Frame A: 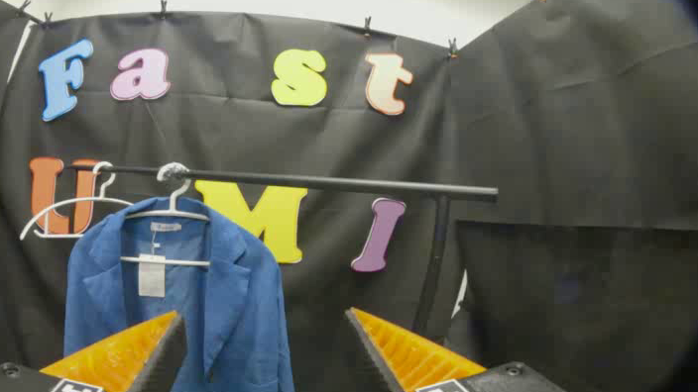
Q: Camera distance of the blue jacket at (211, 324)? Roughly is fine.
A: about 49 cm
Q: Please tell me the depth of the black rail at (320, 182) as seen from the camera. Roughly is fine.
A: about 42 cm
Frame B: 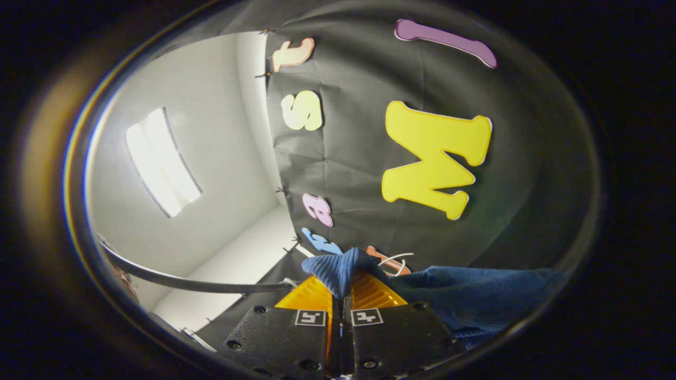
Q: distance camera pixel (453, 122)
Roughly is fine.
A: about 31 cm
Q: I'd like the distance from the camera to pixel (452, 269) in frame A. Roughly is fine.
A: about 117 cm
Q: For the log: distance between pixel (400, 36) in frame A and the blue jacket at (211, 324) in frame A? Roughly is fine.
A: about 141 cm
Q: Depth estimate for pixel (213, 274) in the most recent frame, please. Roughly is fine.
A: about 148 cm
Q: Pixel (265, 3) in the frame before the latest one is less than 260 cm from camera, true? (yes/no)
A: yes
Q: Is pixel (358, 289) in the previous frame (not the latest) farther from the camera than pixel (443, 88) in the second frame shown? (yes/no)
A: yes
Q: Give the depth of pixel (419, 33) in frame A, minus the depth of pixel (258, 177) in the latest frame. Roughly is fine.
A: -69 cm
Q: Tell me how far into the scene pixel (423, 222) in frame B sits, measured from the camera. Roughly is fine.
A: about 51 cm
